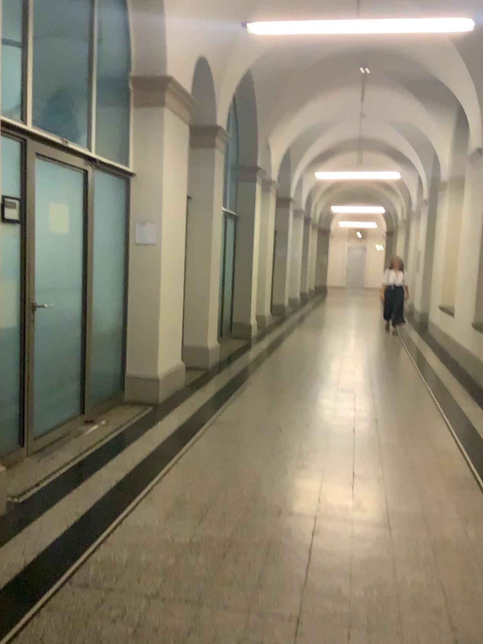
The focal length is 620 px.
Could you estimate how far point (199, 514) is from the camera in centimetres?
338

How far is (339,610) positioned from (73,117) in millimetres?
4101

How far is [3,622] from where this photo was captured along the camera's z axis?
233 cm

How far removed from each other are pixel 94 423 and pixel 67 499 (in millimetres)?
1466

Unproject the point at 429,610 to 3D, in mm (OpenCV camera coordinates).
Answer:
(767, 1174, 2551)

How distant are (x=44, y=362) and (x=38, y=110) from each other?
1811 mm

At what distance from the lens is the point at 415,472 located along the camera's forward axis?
416 cm

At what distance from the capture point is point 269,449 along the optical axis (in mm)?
4473

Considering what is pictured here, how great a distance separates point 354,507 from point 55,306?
263 centimetres

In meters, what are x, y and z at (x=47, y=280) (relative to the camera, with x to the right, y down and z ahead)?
(-1.42, -0.30, 4.52)

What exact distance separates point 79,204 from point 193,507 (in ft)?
8.77

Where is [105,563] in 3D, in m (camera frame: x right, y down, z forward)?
(-0.61, 1.09, 2.81)

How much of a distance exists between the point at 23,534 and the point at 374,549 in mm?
1722

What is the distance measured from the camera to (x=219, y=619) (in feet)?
7.99

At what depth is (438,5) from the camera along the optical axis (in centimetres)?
404

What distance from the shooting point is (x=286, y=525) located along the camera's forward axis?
328cm

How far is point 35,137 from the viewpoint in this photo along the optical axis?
4150mm

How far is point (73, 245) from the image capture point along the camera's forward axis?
4.93 metres
